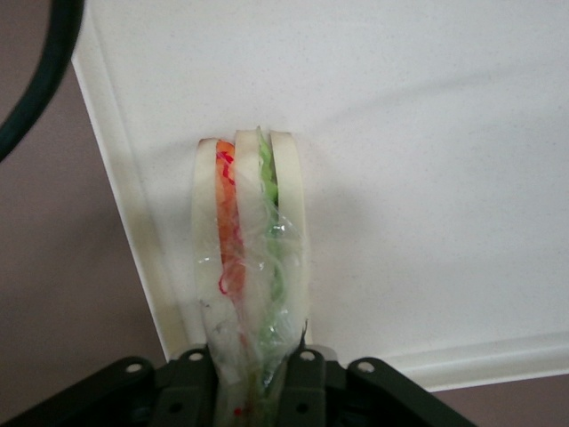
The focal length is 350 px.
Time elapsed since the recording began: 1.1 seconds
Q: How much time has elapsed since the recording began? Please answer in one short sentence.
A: The elapsed time is 1.1 seconds.
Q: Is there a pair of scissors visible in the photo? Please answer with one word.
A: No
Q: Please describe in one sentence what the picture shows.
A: A black gripper is positioned at a sandwich in clear plastic wrapping, with a white tray-like surface behind it.
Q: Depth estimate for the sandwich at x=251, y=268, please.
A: Looking through the camera, the sandwich at x=251, y=268 is about 13.2 centimetres away.
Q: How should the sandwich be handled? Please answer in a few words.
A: Gently, without squeezing it.
